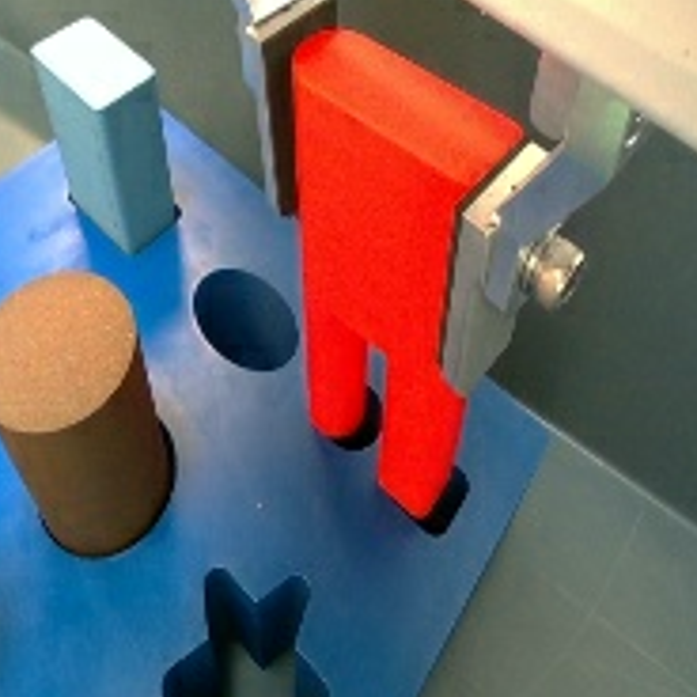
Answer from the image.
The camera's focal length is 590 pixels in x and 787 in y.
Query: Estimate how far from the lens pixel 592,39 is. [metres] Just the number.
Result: 0.071
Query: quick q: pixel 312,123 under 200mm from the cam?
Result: Yes.
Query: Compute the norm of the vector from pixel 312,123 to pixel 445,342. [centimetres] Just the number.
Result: 4.7
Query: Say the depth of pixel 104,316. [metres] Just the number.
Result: 0.158
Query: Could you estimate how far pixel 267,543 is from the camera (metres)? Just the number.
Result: 0.183
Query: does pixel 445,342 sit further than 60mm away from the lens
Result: Yes.
